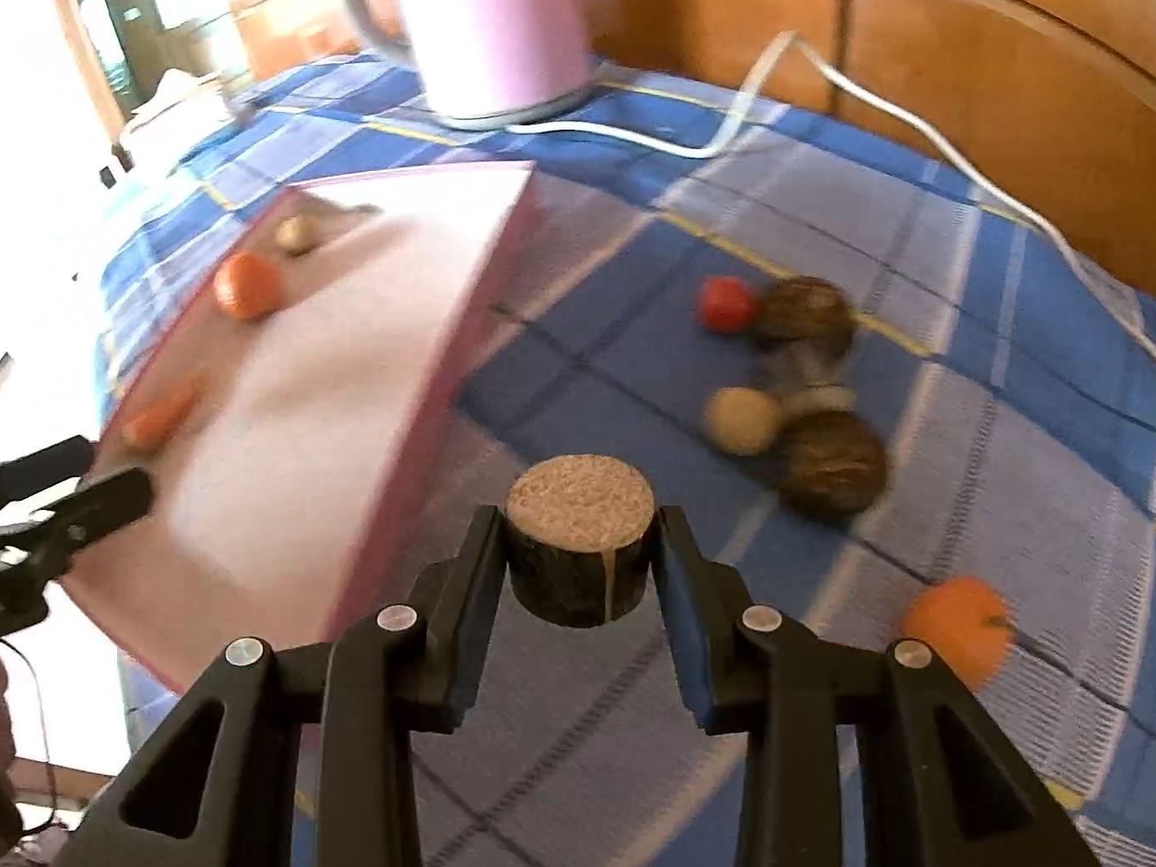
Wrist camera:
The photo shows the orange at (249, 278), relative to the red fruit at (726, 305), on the left.
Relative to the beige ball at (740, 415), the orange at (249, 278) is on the left in the image.
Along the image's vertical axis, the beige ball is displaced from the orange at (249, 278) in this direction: down.
